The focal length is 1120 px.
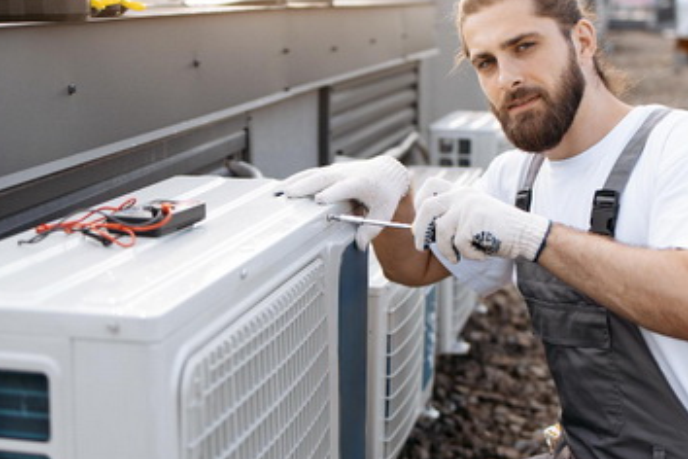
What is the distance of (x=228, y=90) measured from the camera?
3438 mm

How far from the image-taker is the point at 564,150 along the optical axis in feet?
8.46

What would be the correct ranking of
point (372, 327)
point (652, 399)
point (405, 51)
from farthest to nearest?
point (405, 51) > point (372, 327) > point (652, 399)

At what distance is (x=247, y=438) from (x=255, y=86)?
2.08 m

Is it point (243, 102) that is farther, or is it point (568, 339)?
point (243, 102)

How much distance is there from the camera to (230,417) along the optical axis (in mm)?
1671

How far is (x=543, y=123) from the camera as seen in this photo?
248 centimetres

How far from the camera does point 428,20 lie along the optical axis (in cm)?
702

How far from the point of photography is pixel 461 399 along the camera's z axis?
4490 mm

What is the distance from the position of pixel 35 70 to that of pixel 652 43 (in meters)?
29.6

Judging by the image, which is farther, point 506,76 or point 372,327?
point 372,327

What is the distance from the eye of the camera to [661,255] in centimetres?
212

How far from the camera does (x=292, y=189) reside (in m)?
2.29

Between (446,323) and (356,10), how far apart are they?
4.83ft

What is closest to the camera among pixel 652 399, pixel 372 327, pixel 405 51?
pixel 652 399

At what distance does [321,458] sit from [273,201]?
0.52m

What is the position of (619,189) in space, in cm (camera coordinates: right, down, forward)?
(59, -9, 237)

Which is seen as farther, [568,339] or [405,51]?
[405,51]

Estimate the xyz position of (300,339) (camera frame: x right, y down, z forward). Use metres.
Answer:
(-0.08, 0.20, 2.01)

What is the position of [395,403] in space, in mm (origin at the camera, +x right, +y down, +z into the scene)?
(150, 505, 3261)

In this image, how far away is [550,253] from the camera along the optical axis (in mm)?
2213

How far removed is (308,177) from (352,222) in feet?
0.48

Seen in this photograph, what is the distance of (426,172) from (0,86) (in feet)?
9.40
